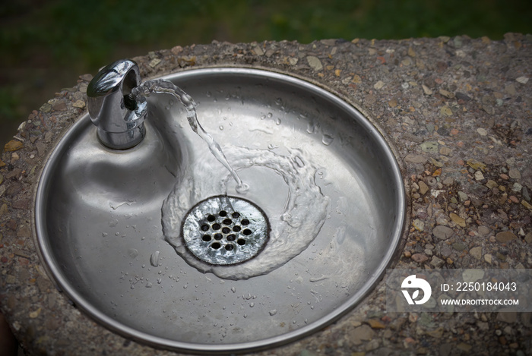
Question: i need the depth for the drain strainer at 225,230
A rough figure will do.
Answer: about 62 centimeters

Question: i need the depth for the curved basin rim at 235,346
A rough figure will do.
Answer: about 53 centimeters

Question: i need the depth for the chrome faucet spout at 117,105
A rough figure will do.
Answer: about 59 centimeters

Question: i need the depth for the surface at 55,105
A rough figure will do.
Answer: about 65 centimeters

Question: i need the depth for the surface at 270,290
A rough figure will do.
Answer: about 59 centimeters

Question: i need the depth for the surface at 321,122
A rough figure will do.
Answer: about 67 centimeters

